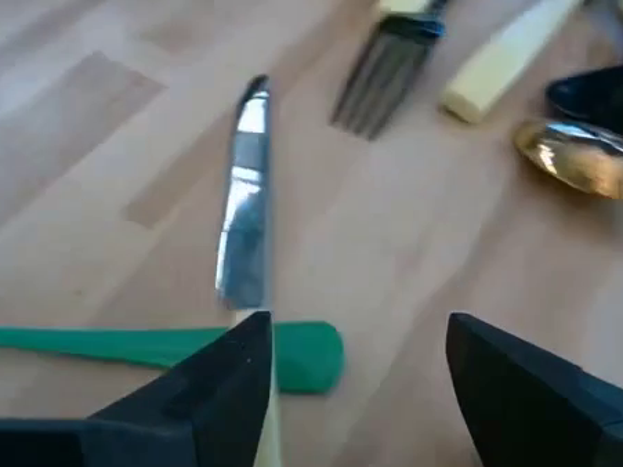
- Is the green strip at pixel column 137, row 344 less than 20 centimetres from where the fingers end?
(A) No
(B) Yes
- B
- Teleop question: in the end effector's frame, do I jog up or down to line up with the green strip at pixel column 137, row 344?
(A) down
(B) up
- A
